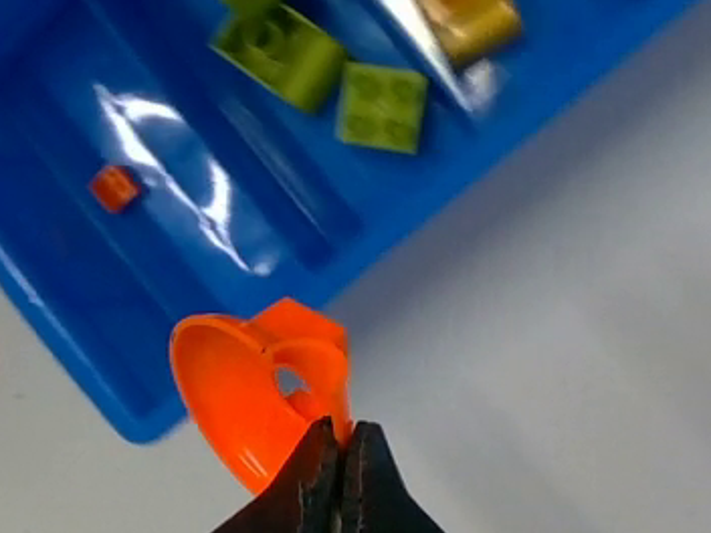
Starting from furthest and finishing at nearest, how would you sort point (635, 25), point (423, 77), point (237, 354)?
1. point (423, 77)
2. point (635, 25)
3. point (237, 354)

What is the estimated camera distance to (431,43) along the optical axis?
1.113ft

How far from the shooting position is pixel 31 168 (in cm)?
36.4

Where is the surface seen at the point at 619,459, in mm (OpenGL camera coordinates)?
(117, -86, -343)

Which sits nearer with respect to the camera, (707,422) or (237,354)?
(237,354)

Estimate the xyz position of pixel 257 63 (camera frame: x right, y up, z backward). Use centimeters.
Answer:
(-4.1, 8.5, -34.3)

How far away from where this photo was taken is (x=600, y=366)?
34.2 centimetres

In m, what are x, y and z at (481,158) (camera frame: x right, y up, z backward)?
(0.041, 0.035, -0.263)

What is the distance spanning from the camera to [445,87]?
1.118 ft

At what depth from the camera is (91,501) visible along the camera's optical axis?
397 millimetres

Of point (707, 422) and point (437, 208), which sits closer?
point (437, 208)

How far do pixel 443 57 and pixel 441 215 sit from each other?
0.215ft

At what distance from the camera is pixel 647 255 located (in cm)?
33.5

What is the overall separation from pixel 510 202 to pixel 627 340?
7.8cm

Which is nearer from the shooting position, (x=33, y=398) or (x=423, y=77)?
(x=423, y=77)

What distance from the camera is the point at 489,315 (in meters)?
0.350

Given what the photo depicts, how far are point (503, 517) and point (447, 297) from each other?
10.5 cm

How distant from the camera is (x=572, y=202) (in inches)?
13.37

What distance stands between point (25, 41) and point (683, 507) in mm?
366

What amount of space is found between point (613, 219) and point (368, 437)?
23.7 centimetres

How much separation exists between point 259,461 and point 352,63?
0.687 feet

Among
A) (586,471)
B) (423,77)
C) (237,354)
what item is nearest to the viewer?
(237,354)

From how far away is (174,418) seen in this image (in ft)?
0.962
